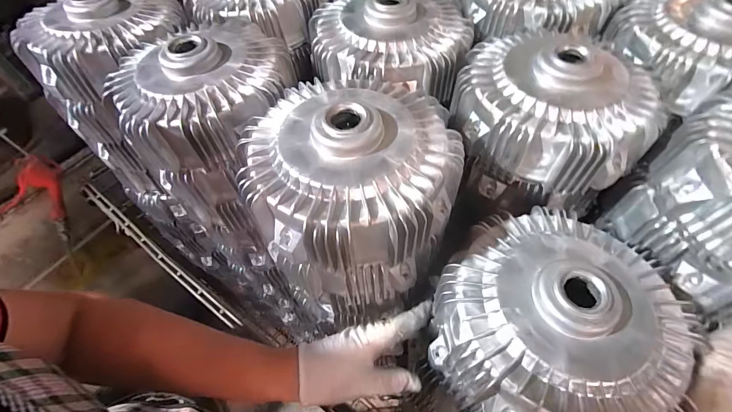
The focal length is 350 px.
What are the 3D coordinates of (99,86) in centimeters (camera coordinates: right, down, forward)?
(-32.9, -14.7, 42.8)

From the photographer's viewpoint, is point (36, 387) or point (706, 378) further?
point (706, 378)

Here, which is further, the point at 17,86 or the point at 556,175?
the point at 17,86

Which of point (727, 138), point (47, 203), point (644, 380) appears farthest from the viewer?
point (47, 203)

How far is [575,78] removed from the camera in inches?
12.68

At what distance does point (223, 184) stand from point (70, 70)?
226mm

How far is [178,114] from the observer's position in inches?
13.20

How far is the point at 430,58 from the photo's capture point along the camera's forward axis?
1.245ft

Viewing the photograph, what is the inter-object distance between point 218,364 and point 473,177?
13.00 inches

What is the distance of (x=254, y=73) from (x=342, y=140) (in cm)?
15.3

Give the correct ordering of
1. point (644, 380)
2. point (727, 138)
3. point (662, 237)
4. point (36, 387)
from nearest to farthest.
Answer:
point (36, 387) → point (644, 380) → point (727, 138) → point (662, 237)

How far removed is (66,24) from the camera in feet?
1.358

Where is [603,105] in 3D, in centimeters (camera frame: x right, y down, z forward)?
(21.4, -9.1, 31.4)

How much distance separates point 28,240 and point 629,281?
945 millimetres

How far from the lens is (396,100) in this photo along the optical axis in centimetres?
32.0

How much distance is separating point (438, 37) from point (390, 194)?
228 millimetres

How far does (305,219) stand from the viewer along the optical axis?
0.866 ft

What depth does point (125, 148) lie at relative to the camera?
49.3 centimetres

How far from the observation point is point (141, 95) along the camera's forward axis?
34.5 cm

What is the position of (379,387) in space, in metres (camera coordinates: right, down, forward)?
(0.013, 0.169, 0.324)

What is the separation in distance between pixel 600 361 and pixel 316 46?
1.313 ft

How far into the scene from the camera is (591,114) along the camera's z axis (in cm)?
31.0

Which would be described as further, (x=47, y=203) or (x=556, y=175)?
(x=47, y=203)
